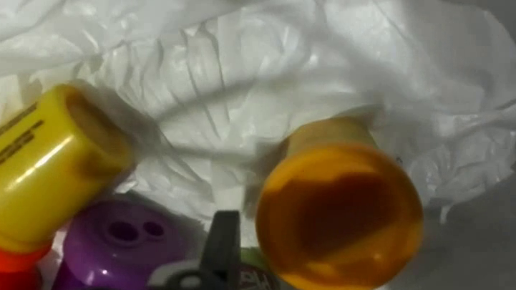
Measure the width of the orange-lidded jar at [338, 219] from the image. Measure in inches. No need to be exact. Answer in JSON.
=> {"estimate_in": 2}
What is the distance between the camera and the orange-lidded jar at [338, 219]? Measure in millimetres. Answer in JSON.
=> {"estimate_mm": 161}
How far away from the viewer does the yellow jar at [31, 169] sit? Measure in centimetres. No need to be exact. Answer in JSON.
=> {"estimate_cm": 17}
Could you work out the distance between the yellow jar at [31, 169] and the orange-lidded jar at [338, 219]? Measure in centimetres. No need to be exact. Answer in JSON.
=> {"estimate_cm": 10}
